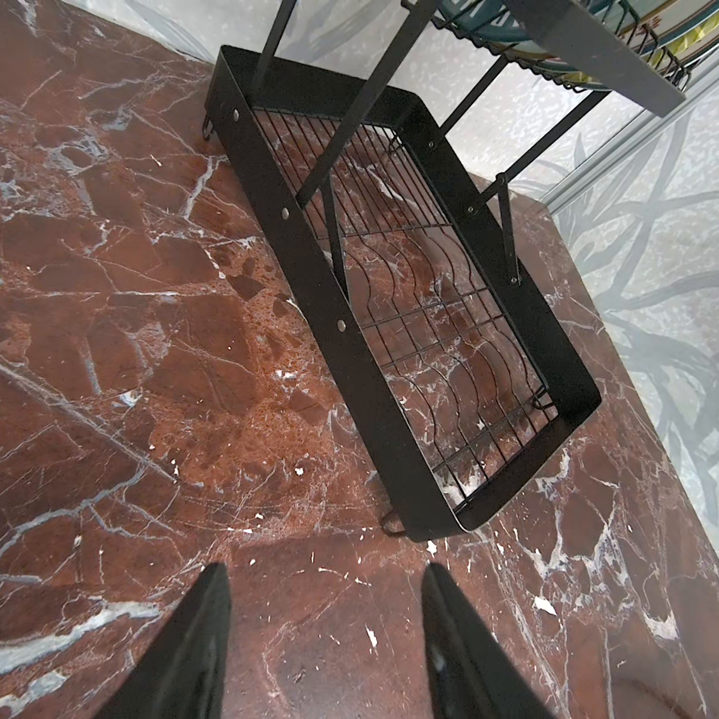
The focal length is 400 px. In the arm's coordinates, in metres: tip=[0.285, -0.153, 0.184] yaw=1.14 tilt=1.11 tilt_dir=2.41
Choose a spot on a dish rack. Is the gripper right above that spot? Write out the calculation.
Dish rack: pixel (459, 372)
Where the gripper would land: (170, 608)
Gap right in the image ≈ 0.258 m
Gap up in the image ≈ 0.211 m
Image right, in the arm's axes = (cos(yaw), sin(yaw)) = (cos(1.14), sin(1.14)) = (0.418, 0.909)
Image up, in the arm's axes = (-sin(yaw), cos(yaw)) = (-0.909, 0.418)
Move = gap right · image right + gap up · image up = 0.258 · (0.418, 0.909) + 0.211 · (-0.909, 0.418) = (-0.084, 0.323) m
New position = tip + move = (0.285, -0.153) + (-0.084, 0.323) = (0.201, 0.170) m
Distance to move = √((-0.084)² + 0.323²) = 0.334 m
Lined up (within 0.02 m)? 0.334 ≥ 0.02, so no
